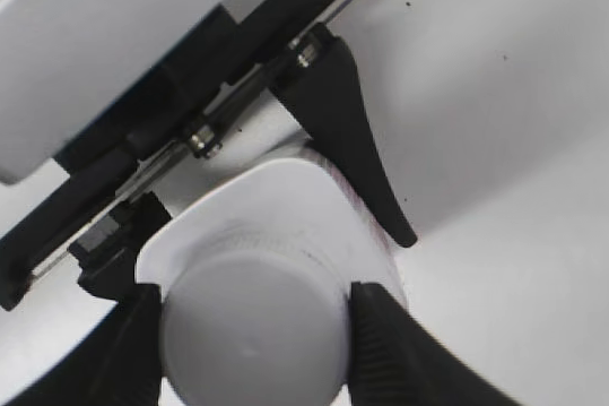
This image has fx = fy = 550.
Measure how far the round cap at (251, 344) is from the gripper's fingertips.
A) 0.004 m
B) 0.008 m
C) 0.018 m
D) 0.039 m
C) 0.018 m

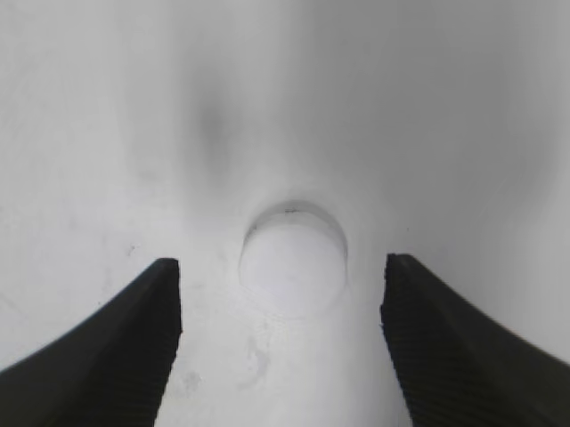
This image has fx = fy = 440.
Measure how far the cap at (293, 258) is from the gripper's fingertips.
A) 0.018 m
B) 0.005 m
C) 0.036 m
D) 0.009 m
C) 0.036 m

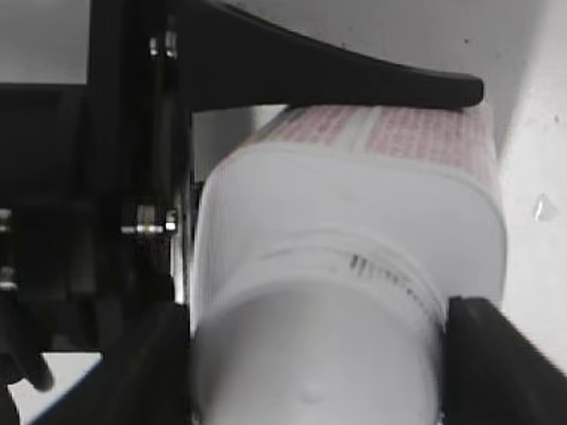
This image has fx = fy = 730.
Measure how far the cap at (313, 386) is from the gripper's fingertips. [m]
0.015 m

